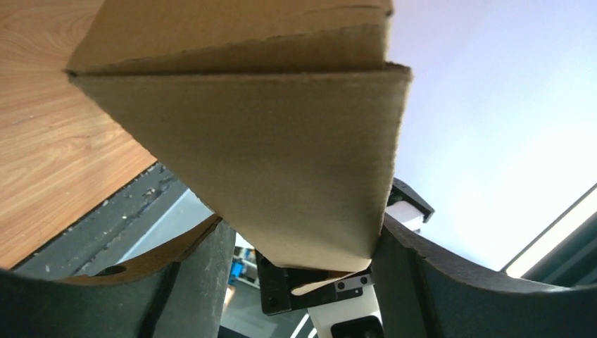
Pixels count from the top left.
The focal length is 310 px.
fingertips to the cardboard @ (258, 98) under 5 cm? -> no
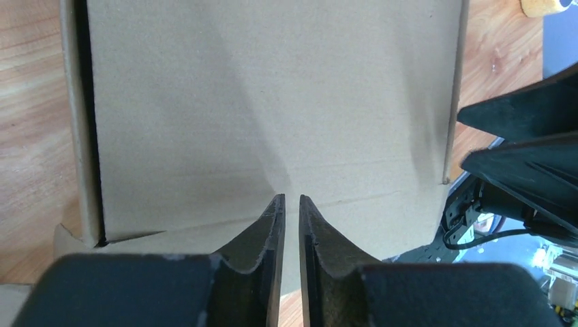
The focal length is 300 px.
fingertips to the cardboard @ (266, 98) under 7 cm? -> yes
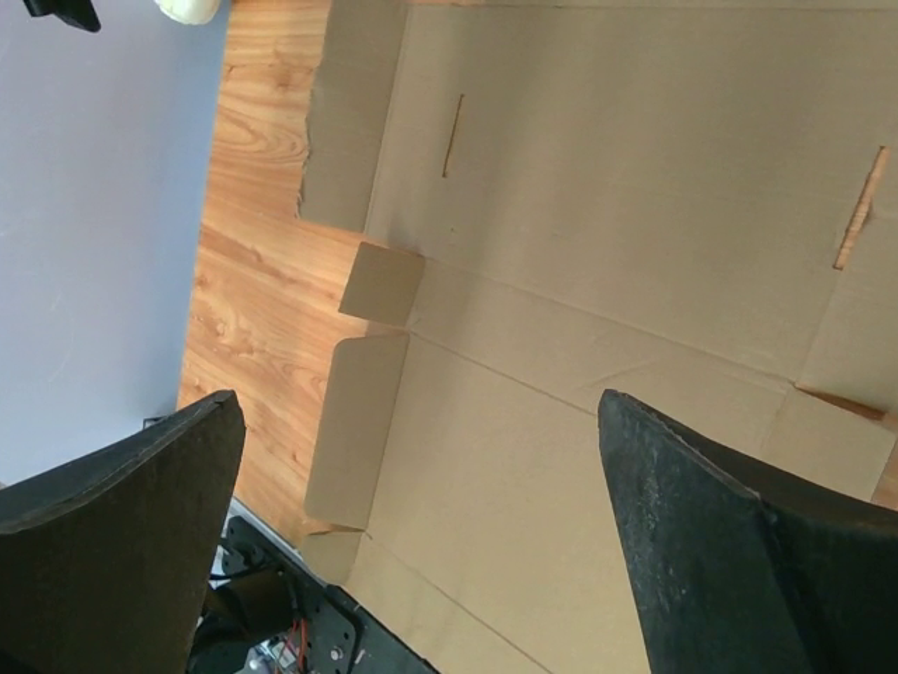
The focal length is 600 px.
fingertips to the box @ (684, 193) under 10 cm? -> no
